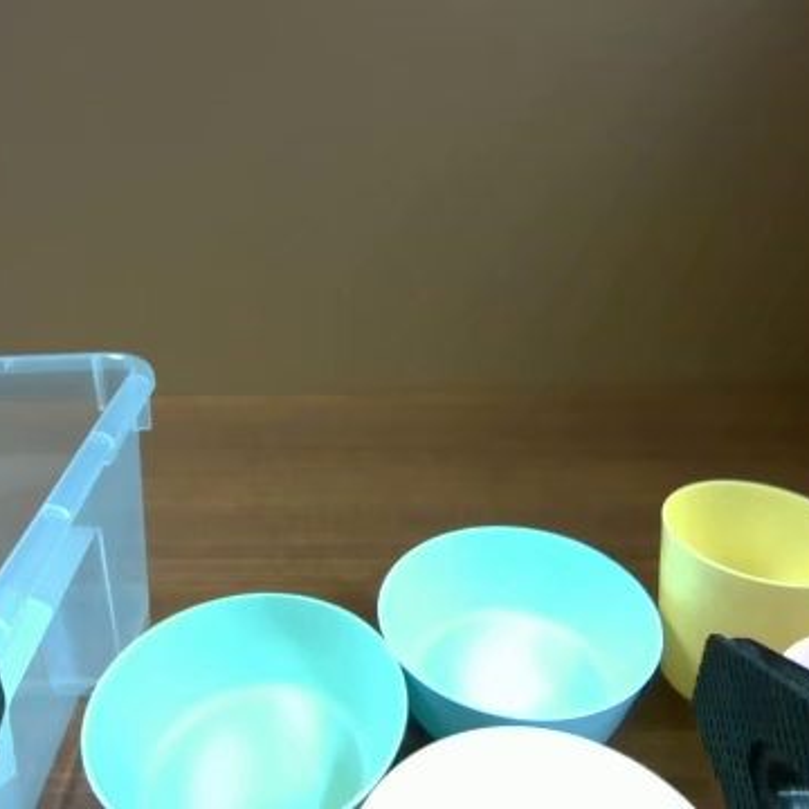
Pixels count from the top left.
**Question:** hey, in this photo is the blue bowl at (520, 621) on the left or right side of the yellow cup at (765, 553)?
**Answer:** left

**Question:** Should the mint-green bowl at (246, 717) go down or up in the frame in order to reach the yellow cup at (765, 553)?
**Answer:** up

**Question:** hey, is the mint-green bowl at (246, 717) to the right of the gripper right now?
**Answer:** no

